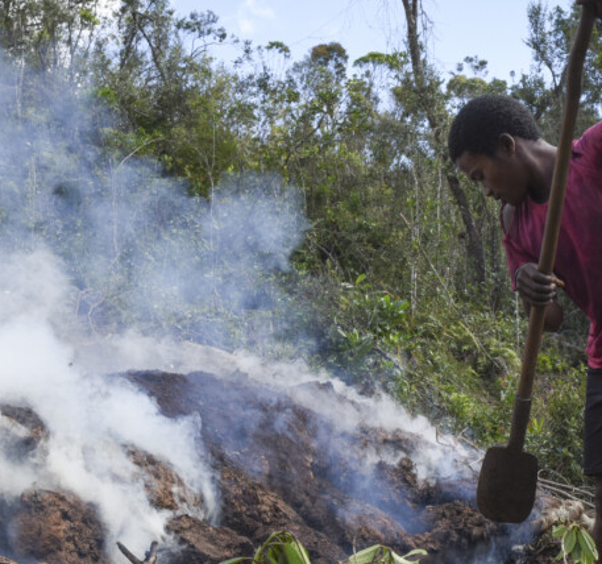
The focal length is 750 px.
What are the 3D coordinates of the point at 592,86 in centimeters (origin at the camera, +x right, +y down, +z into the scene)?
(457, -306, 1237)

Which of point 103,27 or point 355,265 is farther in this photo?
point 103,27

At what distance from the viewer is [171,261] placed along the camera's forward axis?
807cm

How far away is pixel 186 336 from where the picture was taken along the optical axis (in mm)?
7146

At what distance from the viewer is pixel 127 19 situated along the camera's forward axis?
551 inches

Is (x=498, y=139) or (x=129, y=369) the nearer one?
(x=498, y=139)

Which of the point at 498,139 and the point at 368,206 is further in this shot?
the point at 368,206

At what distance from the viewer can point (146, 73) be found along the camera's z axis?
1367cm

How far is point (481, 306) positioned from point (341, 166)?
11.3 ft

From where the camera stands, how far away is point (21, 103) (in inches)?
368

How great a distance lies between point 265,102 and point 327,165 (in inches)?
64.5

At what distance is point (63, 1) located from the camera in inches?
512

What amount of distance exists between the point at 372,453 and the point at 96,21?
10937mm

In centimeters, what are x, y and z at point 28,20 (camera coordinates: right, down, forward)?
(-428, -409, 1194)

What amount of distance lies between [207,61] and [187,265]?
650 cm

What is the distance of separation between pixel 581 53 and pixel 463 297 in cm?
814

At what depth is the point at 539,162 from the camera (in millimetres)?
2574

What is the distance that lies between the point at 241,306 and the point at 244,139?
15.2 ft

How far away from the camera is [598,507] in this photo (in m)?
2.59

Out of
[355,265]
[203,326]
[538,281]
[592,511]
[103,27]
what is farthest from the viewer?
[103,27]

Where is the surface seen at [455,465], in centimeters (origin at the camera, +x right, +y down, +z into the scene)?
(99, 118, 484)

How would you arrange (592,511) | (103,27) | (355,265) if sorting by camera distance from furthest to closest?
(103,27) > (355,265) > (592,511)

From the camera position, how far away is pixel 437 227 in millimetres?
10078
